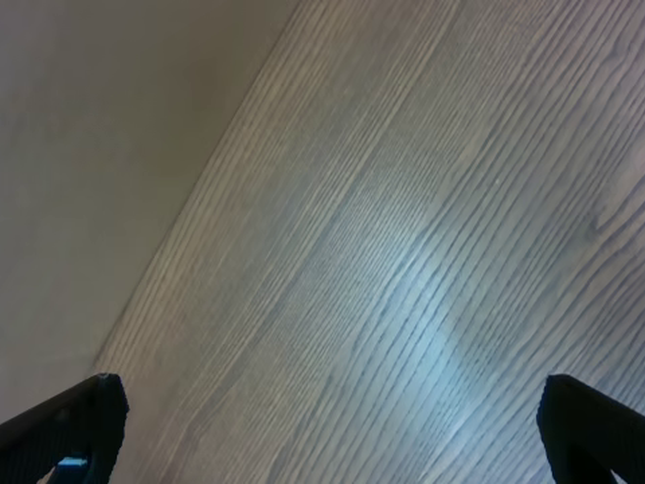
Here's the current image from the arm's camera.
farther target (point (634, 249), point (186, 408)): point (186, 408)
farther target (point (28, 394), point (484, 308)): point (28, 394)
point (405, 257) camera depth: 414 mm
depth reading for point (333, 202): 445 mm
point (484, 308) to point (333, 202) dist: 176 mm
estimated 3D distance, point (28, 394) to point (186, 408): 172 mm
